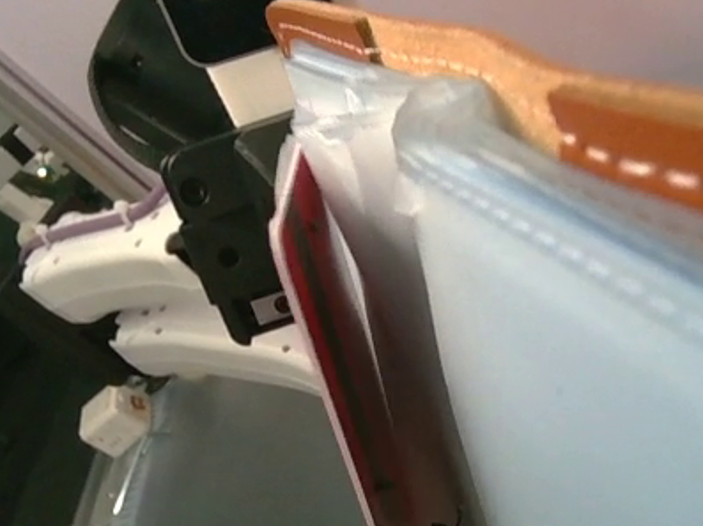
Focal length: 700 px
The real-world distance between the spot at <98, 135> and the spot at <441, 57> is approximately 69.0 cm.
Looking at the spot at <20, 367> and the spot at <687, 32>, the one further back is the spot at <20, 367>.
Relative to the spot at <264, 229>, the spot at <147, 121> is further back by 6.0 cm.
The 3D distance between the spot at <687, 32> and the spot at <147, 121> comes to 53.0 cm.
